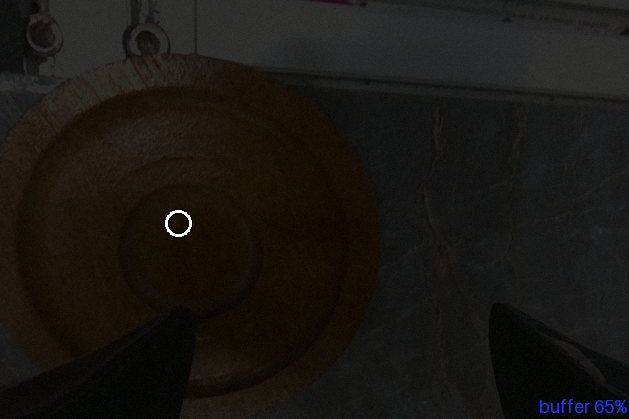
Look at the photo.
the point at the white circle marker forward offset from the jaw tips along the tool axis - 1.9cm
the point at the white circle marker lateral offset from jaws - left 4.5cm
